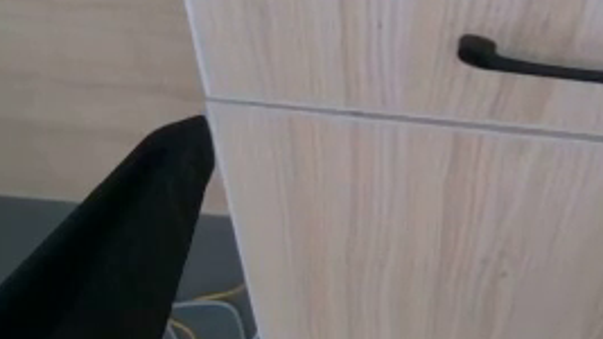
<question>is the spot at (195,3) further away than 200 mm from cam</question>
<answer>yes</answer>
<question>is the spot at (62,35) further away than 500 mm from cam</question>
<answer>yes</answer>
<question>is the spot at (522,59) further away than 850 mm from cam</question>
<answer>no</answer>
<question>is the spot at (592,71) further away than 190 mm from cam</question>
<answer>yes</answer>
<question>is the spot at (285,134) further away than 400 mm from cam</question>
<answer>yes</answer>
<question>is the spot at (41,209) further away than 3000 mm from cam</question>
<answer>no</answer>
